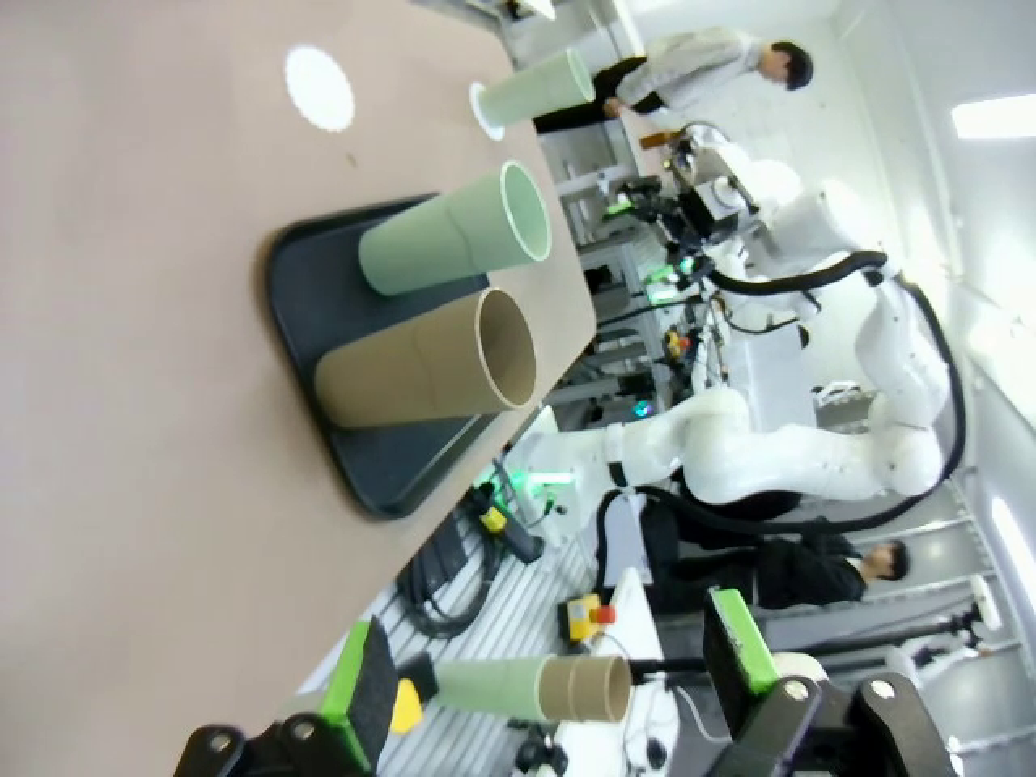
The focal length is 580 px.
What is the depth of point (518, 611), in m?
0.930
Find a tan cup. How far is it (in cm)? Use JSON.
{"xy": [580, 688], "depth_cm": 64.7}
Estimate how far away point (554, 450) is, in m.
1.107
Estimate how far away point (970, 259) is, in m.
2.860
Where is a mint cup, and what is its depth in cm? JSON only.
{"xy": [491, 225], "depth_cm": 42.2}
